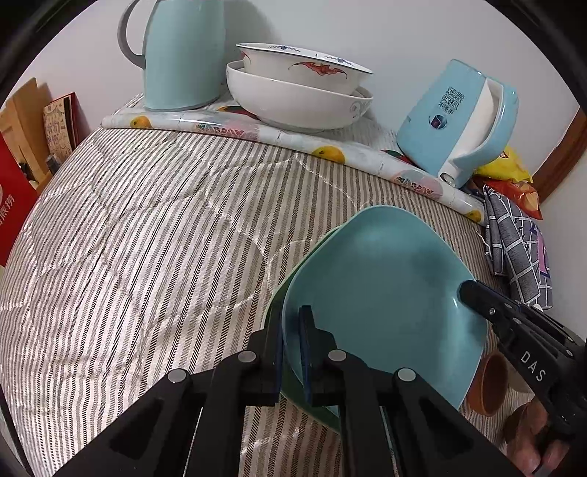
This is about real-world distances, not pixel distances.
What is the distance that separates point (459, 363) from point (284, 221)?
192 mm

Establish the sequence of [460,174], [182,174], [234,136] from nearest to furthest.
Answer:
[182,174], [234,136], [460,174]

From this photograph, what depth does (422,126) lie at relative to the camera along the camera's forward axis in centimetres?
24.7

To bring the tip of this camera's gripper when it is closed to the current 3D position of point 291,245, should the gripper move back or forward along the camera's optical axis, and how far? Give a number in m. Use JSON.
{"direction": "forward", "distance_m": 0.054}

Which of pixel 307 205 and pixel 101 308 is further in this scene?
pixel 307 205

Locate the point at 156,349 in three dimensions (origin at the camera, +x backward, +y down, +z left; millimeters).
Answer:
(-125, 64, 91)

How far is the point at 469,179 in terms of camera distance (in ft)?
0.989

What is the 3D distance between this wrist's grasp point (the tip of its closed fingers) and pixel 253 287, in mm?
42

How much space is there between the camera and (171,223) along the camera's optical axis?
6.73 inches

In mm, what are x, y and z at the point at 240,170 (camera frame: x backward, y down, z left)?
(-212, -86, 50)

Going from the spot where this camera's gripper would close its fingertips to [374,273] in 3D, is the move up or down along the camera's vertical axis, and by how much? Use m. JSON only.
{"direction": "up", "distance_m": 0.023}

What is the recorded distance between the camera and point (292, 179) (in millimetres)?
221

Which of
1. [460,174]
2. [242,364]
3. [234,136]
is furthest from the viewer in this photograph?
[460,174]

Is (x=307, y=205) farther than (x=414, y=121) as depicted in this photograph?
No

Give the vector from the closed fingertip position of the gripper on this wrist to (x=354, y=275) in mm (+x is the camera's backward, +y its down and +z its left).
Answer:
(-12, -22, -42)

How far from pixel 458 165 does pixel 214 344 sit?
348mm

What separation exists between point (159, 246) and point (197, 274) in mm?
43

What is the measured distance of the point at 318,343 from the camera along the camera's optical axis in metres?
0.087

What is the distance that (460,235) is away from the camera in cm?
25.0

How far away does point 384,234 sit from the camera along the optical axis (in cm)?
14.9

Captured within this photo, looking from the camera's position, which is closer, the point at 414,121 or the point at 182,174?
the point at 182,174

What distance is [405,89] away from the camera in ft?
0.944

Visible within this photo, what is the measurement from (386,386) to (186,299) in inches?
5.33

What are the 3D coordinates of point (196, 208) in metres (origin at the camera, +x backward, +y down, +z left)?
(-0.182, -0.041, 0.082)

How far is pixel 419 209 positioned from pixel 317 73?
0.199 metres

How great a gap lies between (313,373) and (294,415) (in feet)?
0.269

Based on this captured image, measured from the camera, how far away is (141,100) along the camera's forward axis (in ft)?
0.848
